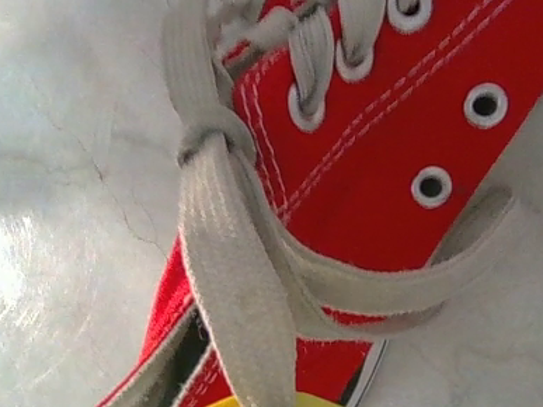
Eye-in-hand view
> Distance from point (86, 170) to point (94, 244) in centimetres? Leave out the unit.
3.2
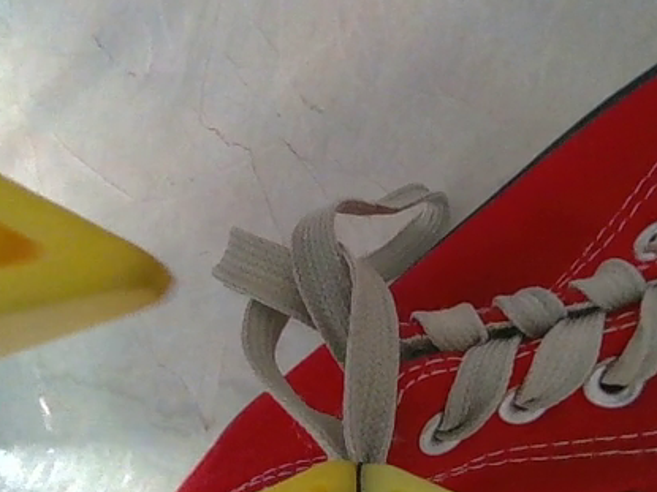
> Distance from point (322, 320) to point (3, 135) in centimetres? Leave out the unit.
32.9
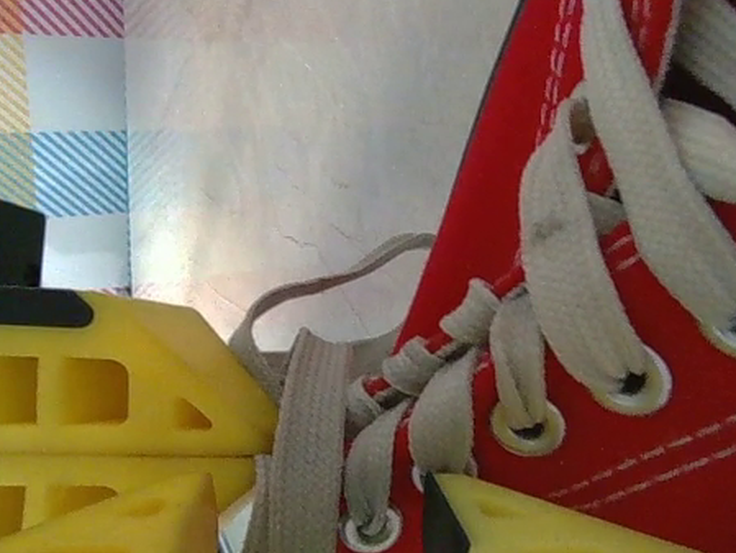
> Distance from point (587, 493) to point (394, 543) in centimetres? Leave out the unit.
2.9
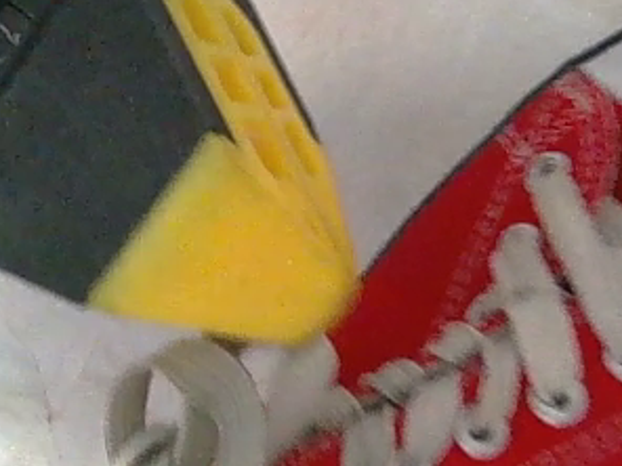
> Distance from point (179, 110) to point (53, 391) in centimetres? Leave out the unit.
17.1
